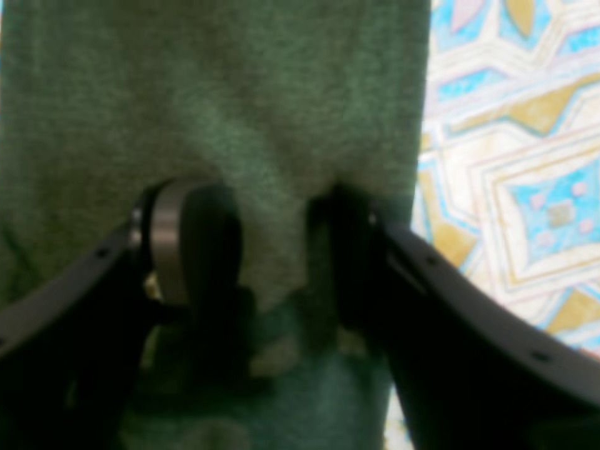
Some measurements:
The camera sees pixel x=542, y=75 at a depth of 0.118 meters.
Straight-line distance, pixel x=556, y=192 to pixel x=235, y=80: 0.113 meters.
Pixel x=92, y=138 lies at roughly 0.111 meters from the camera.
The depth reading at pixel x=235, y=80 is 0.113 meters.
